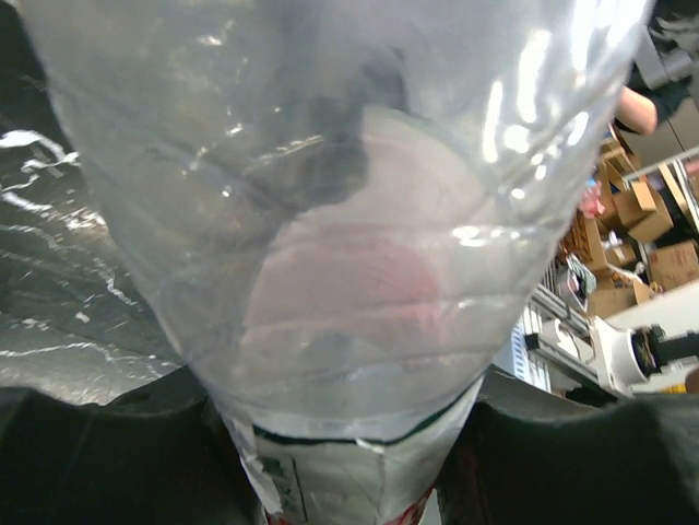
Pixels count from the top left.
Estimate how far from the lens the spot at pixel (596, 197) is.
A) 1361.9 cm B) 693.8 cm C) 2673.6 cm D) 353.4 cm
D
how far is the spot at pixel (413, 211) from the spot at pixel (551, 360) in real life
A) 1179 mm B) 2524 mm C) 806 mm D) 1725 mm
C
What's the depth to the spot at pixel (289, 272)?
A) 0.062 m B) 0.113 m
A
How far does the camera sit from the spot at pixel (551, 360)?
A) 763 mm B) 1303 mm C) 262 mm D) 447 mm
A
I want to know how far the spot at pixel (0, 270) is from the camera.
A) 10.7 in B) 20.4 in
A
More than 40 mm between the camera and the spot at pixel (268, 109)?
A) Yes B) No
A
